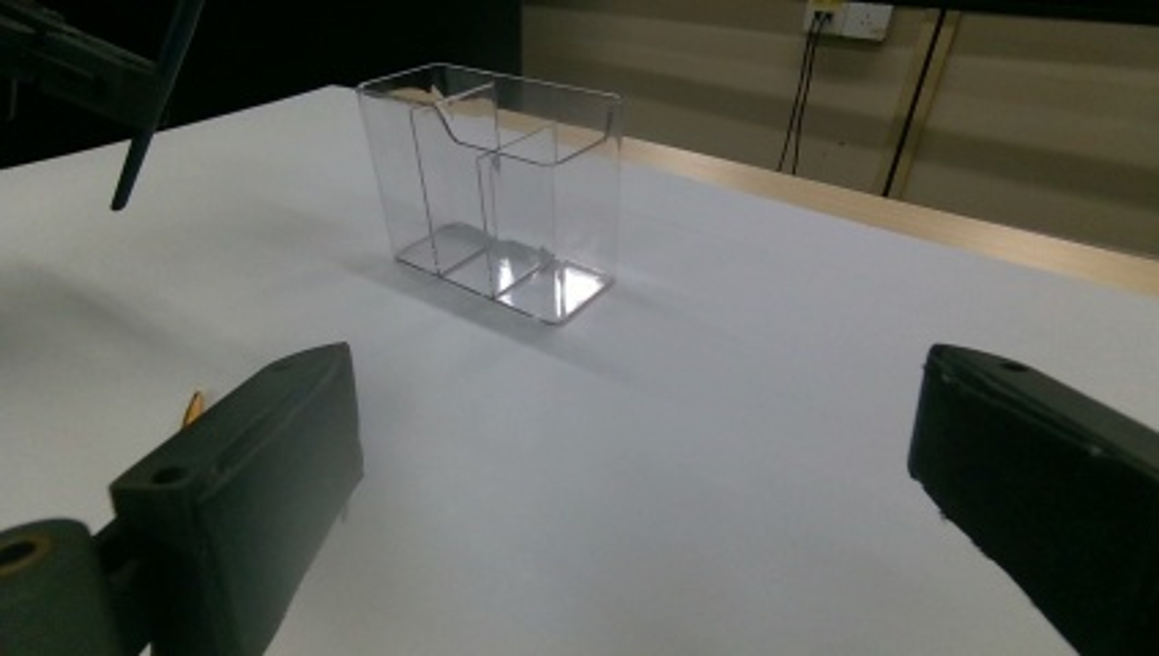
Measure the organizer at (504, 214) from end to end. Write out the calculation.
Real size ≈ 13.2 cm
Opposite edges: (374, 171), (616, 215)
Apparent size = √((616 - 374)² + (215 - 171)²) = 246 px
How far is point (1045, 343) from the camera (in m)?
0.285
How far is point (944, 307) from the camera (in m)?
0.311
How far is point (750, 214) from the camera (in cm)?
39.7
